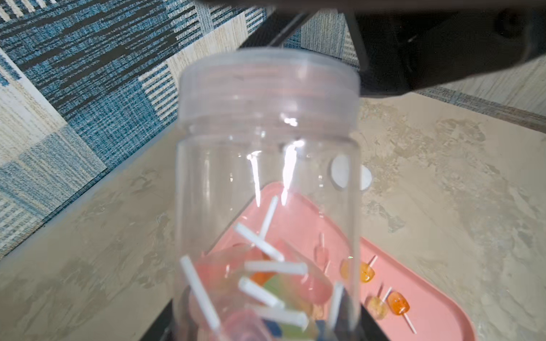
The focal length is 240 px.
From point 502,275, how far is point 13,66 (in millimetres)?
696

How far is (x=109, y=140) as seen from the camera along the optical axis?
46.8cm

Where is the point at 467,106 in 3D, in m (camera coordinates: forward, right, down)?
(0.538, 0.427, -0.132)

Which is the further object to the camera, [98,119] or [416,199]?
[98,119]

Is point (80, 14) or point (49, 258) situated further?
point (49, 258)

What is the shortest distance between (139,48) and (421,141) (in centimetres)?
55.0

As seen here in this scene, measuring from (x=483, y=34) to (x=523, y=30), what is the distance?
1.1 cm

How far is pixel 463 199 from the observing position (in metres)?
0.383

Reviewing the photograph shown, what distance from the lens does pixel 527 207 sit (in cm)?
36.9

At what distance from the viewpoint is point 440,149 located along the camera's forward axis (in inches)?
17.37

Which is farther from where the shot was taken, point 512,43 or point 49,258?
point 49,258

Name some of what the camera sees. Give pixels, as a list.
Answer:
- clear jar (265, 160)

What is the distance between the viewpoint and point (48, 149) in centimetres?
39.1

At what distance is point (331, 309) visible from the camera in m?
0.067

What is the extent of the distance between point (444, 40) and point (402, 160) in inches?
15.18

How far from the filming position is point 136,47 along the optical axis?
434 mm

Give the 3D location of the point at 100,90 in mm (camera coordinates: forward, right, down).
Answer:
(418, -306, -134)

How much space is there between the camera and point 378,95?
104 mm
